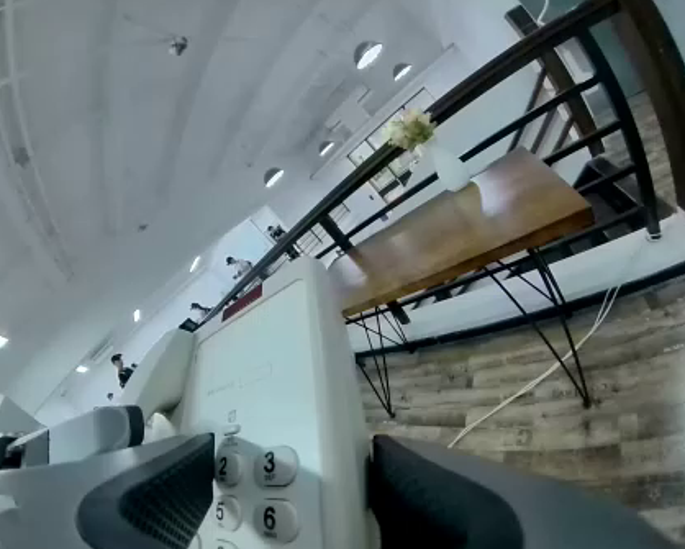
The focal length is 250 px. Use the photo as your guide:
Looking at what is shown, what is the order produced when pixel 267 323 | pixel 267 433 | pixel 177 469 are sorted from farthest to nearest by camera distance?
pixel 267 323 > pixel 267 433 > pixel 177 469

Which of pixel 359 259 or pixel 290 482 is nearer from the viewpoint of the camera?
pixel 290 482

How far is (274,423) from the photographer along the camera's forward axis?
0.075 m

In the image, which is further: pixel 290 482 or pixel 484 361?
pixel 484 361

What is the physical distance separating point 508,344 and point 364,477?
1.627 meters

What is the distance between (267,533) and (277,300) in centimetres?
9.1

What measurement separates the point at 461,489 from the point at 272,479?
58 millimetres

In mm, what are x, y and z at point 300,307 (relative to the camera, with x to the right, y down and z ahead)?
(-17, 13, 100)

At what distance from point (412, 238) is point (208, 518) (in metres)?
1.056

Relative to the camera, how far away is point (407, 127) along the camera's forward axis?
3.209ft

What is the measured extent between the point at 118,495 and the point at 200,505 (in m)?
0.045

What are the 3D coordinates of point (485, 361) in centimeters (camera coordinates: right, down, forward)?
(85.8, 47.3, 134.3)

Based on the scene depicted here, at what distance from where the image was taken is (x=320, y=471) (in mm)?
59

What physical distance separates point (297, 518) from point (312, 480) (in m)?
0.013

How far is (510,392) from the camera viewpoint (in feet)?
3.529

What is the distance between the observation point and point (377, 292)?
830 mm

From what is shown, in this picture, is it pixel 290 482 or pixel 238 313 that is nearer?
pixel 290 482

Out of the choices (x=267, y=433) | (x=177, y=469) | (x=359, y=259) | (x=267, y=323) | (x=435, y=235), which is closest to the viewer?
(x=177, y=469)

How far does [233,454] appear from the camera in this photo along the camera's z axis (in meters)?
0.074

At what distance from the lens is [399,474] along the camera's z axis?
5.8 cm

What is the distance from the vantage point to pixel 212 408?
0.089 m

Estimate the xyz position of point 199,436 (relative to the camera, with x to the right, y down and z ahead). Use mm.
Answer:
(-51, 58, 67)

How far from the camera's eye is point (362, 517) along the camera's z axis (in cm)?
5.4
